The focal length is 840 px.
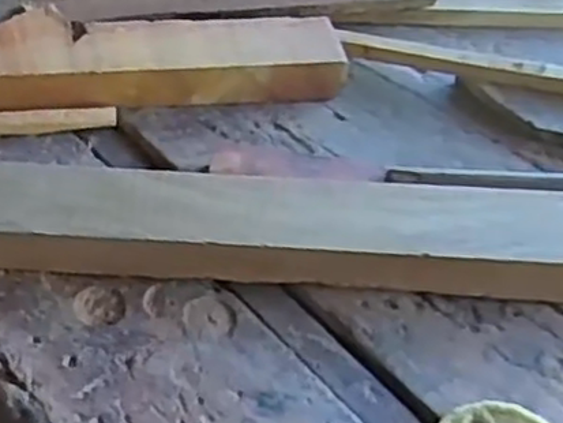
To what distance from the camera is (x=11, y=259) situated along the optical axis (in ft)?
1.82

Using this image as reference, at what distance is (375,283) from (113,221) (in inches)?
7.06

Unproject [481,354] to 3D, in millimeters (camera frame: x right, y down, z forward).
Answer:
(124, 89, 593)

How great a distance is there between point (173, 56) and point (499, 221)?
0.930 ft

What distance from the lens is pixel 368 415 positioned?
549 millimetres

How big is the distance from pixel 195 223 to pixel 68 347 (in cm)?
11.7

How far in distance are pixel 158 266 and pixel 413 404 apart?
0.18 m

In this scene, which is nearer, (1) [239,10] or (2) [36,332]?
(2) [36,332]

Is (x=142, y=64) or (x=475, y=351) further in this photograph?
(x=142, y=64)

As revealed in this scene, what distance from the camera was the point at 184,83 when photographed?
706 millimetres

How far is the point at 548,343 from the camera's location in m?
0.61

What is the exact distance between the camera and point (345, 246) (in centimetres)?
58.2

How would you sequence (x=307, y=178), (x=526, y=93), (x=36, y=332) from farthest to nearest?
(x=526, y=93) → (x=307, y=178) → (x=36, y=332)

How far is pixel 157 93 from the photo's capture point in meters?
0.70

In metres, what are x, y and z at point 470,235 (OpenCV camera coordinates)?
(0.121, 0.014, 0.603)

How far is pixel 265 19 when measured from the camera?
766 mm

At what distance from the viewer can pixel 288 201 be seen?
1.971ft

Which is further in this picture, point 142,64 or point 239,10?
point 239,10

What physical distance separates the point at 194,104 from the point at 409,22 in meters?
0.24

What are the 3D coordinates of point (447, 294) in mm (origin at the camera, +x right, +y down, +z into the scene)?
(108, 54, 615)

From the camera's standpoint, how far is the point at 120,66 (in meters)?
0.69

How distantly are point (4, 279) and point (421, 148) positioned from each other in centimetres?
35.7

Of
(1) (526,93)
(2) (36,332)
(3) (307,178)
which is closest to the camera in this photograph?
(2) (36,332)
